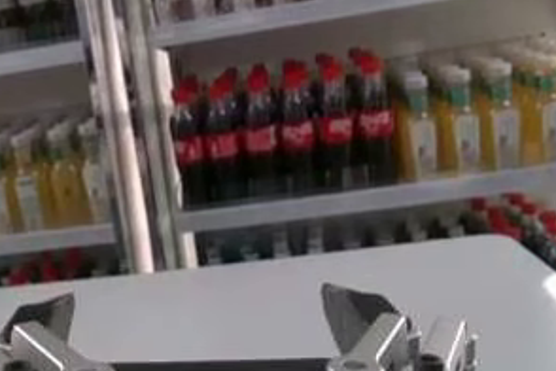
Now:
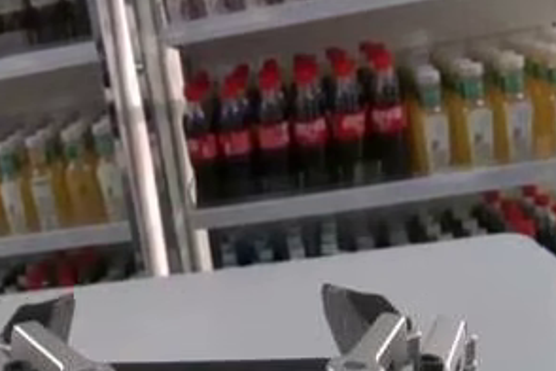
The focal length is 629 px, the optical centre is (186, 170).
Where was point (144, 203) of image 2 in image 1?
[130, 206]
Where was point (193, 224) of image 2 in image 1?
[179, 227]
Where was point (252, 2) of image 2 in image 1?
[241, 5]
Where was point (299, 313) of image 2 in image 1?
[276, 310]
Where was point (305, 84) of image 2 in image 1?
[293, 88]
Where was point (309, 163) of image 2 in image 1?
[296, 167]
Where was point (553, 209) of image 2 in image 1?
[539, 217]
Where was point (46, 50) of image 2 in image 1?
[33, 49]
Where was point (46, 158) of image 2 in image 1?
[31, 157]
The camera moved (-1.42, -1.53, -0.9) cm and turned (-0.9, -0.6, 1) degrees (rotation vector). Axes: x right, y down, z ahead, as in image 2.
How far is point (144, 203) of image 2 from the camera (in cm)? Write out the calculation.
Same point in image 1: (130, 206)
Lens distortion: small
With the camera's turn undone = (130, 206) rotated by (0.9, 0.6, -1) degrees = (137, 197)
Disparity in x = 137 - 144 = -7 px, too small to triangulate
Depth by eye: about 112.0 cm
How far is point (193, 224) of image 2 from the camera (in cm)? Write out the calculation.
Same point in image 1: (179, 227)
Lens distortion: small
With the camera's turn undone = (179, 227) rotated by (0.9, 0.6, -1) degrees = (187, 217)
Disparity in y = 217 - 224 = -7 px, too small to triangulate
Depth by eye: about 121.3 cm
